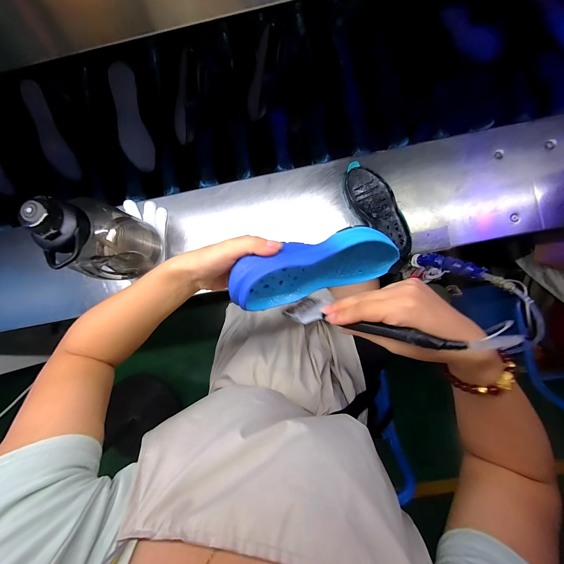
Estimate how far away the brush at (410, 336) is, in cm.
22.8
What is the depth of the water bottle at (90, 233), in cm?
43.1
